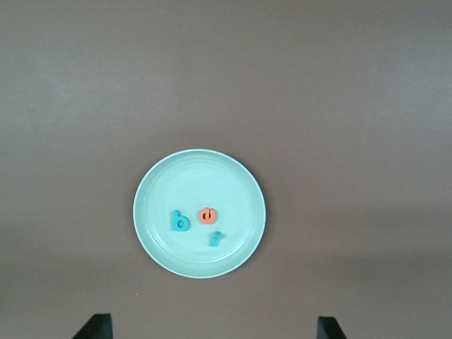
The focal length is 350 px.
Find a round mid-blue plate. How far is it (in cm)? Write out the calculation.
Location: (191, 181)
Opposite edges: (133, 213), (265, 213)
Apparent size = 265 - 133 = 132 px
Real size ~ 19.7 cm
Distance = focal length * real size / apparent size = 350 * 19.7 / 132 = 52.2 cm
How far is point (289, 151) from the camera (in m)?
0.527
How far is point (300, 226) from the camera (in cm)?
54.6
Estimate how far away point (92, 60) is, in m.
0.510
